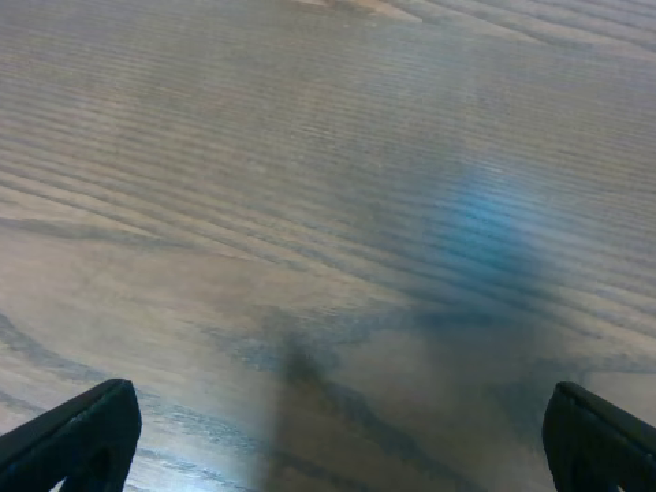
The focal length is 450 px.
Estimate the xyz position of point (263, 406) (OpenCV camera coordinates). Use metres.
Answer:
(-0.026, 0.064, 0.178)

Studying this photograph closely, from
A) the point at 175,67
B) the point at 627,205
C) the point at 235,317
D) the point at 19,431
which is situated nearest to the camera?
the point at 19,431

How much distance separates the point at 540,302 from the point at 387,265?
70 millimetres

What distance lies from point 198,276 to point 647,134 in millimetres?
244

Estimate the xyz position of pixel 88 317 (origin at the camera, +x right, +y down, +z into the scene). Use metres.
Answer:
(-0.105, 0.031, 0.195)

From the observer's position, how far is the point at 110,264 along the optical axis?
0.206 meters

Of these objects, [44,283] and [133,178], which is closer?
[44,283]

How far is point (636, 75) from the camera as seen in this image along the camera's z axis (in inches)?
9.93

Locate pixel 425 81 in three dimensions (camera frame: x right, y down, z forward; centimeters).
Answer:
(5.6, -9.4, 25.2)

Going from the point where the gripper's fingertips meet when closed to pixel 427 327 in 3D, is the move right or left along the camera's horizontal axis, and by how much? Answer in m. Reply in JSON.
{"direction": "right", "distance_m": 0.041}

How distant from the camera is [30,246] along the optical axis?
21.1cm

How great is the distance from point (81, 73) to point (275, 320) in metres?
0.191

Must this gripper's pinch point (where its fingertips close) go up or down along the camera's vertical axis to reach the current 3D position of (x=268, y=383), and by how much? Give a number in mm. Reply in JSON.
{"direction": "down", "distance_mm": 22}

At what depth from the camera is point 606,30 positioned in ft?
0.883

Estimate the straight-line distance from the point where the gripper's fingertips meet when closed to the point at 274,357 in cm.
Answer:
9.5

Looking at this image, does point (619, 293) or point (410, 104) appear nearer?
point (619, 293)

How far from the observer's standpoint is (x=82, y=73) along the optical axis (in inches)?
10.22

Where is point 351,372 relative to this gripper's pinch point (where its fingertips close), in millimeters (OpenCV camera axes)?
(9, 18, 88)

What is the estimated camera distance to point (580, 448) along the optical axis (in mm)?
80

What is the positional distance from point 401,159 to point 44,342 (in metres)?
0.185

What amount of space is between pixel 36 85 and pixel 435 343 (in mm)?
261

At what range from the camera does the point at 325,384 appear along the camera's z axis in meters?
0.181

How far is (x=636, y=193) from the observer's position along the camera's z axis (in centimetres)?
21.8

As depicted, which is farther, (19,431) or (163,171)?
(163,171)

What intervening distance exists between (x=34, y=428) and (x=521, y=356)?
17.2 cm

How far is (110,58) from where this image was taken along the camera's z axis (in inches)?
10.42

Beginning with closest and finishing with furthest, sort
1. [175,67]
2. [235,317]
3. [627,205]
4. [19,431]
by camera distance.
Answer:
[19,431] → [235,317] → [627,205] → [175,67]
